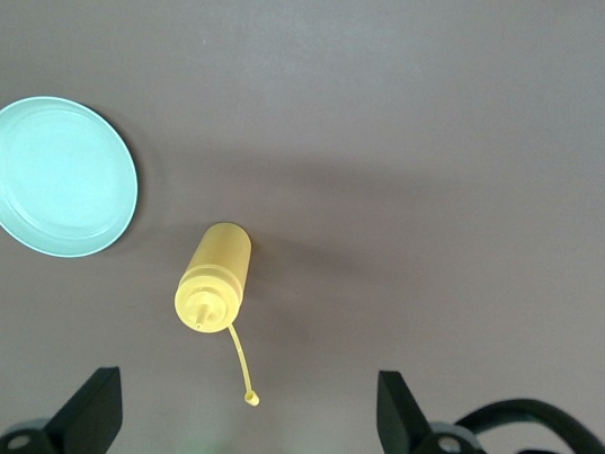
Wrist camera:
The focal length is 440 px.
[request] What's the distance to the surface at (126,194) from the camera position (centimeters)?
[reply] 53.3
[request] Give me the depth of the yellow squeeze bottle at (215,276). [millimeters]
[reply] 404
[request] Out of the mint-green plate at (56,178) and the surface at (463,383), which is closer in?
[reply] mint-green plate at (56,178)
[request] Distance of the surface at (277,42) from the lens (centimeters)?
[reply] 49.0
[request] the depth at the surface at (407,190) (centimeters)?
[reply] 54.5
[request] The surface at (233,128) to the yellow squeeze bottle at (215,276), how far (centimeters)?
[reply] 20.1
